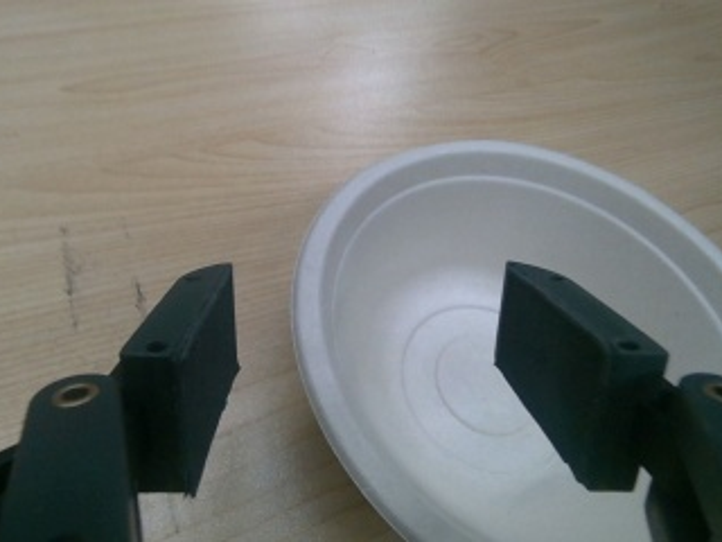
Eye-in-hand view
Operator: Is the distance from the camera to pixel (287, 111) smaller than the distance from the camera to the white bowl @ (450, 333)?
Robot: no
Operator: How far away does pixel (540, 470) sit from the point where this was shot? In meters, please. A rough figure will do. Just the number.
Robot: 0.16
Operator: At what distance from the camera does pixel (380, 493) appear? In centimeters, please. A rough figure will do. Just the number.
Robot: 10
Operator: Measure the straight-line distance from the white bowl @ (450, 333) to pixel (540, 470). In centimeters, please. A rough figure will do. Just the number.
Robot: 5
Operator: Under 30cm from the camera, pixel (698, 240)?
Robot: yes
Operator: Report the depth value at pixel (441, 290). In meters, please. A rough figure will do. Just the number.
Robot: 0.19
